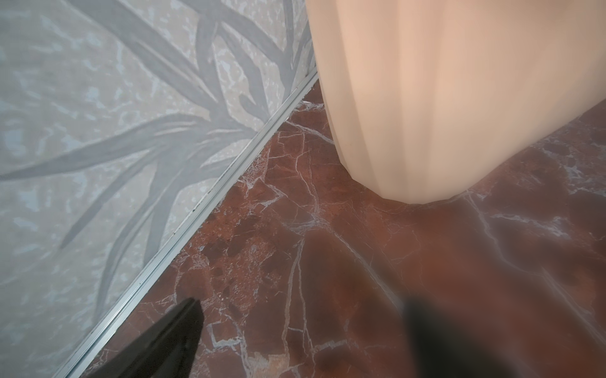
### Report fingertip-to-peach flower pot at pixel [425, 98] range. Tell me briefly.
Something like 10.6 centimetres.

